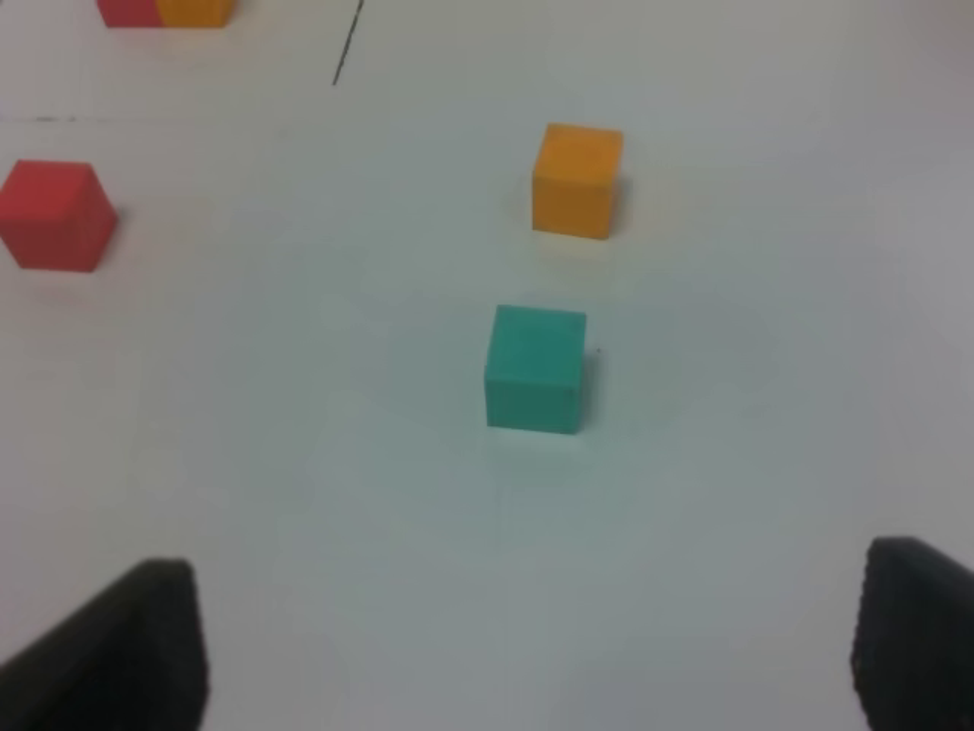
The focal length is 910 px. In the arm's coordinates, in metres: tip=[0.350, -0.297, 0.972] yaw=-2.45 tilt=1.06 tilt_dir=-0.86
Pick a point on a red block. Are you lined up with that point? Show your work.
Red block: at (58, 217)
Spot straight below the gripper: below the picture
Offset right in the picture ≈ -0.220 m
Offset up in the picture ≈ 0.293 m
Picture right, in the arm's axes = (cos(yaw), sin(yaw)) = (cos(-2.45), sin(-2.45)) = (-0.770, -0.638)
Picture up, in the arm's axes = (-sin(yaw), cos(yaw)) = (0.638, -0.770)
Move = offset right × picture right + offset up × picture up = -0.220 × (-0.770, -0.638) + 0.293 × (0.638, -0.770) = (0.356, -0.085) m
Target = tip + move = (0.350, -0.297) + (0.356, -0.085) = (0.706, -0.382) m
Length of the move = √(0.356² + (-0.085)²) = 0.366 m
Lined up (within 0.02 m)? 0.366 ≥ 0.02, so no
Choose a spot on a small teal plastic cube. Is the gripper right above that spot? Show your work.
Small teal plastic cube: at (536, 358)
Spot straight below the gripper: below the picture
Offset right in the picture ≈ 0.010 m
Offset up in the picture ≈ 0.197 m
Picture right, in the arm's axes = (cos(yaw), sin(yaw)) = (cos(-2.45), sin(-2.45)) = (-0.770, -0.638)
Picture up, in the arm's axes = (-sin(yaw), cos(yaw)) = (0.638, -0.770)
Move = offset right × picture right + offset up × picture up = 0.010 × (-0.770, -0.638) + 0.197 × (0.638, -0.770) = (0.118, -0.158) m
Target = tip + move = (0.350, -0.297) + (0.118, -0.158) = (0.468, -0.455) m
Length of the move = √(0.118² + (-0.158)²) = 0.197 m
Lined up (within 0.02 m)? 0.197 ≥ 0.02, so no
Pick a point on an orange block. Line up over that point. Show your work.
Orange block: at (576, 168)
Spot straight below the gripper: below the picture
Offset right in the picture ≈ 0.034 m
Offset up in the picture ≈ 0.316 m
Picture right, in the arm's axes = (cos(yaw), sin(yaw)) = (cos(-2.45), sin(-2.45)) = (-0.770, -0.638)
Picture up, in the arm's axes = (-sin(yaw), cos(yaw)) = (0.638, -0.770)
Move = offset right × picture right + offset up × picture up = 0.034 × (-0.770, -0.638) + 0.316 × (0.638, -0.770) = (0.175, -0.265) m
Target = tip + move = (0.350, -0.297) + (0.175, -0.265) = (0.525, -0.562) m
Length of the move = √(0.175² + (-0.265)²) = 0.318 m
Lined up already (within 0.02 m)? 0.318 ≥ 0.02, so no
